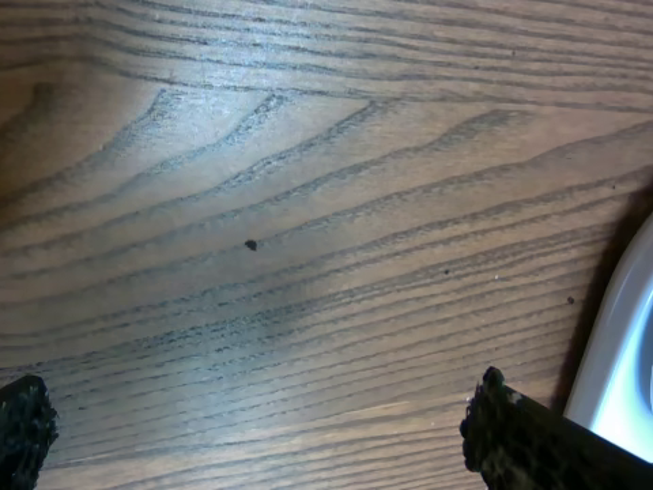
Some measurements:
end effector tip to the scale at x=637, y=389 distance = 194 mm
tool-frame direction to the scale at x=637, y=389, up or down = down
